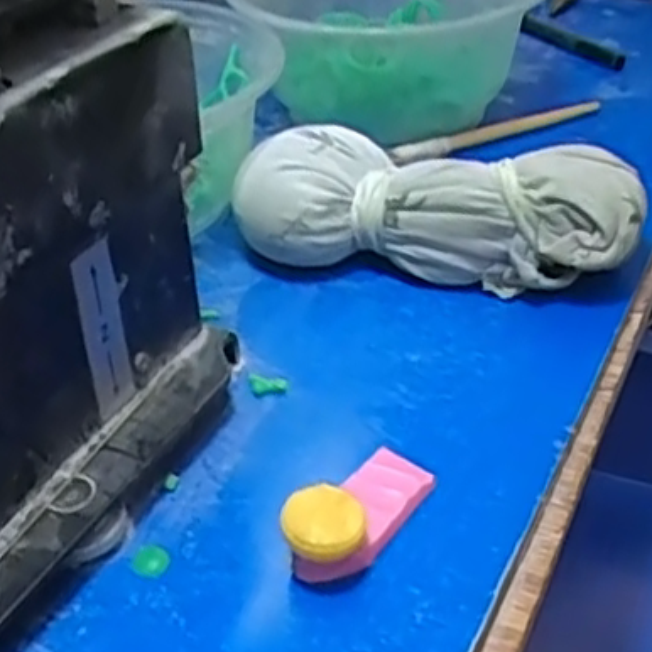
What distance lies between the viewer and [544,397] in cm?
29.2

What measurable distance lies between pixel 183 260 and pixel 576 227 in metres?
0.13

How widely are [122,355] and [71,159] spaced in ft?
0.21

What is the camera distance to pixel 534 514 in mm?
259

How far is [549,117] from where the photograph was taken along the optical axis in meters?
0.44

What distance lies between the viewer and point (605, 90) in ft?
1.52

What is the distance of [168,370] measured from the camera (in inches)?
11.30

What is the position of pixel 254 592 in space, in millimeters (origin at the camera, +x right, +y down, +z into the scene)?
(-18, 66, 239)

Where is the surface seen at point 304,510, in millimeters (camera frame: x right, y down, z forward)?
(-5, 45, 237)

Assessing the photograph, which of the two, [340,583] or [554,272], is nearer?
[340,583]

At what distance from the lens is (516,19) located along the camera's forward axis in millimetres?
403

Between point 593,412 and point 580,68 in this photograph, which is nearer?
point 593,412

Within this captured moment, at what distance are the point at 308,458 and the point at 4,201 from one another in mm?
114

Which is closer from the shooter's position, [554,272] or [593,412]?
[593,412]

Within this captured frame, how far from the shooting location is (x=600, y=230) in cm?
31.3

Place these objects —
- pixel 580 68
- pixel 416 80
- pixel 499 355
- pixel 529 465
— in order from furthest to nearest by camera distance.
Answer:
pixel 580 68 → pixel 416 80 → pixel 499 355 → pixel 529 465

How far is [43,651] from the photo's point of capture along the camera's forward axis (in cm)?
22.7

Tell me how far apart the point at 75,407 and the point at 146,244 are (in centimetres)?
4.7

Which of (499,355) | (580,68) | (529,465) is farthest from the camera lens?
(580,68)

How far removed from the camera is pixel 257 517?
0.851 ft

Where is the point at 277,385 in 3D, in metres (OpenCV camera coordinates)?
(-0.015, 0.018, 0.298)

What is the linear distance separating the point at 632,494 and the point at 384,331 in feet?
0.61

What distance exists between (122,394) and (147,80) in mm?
85
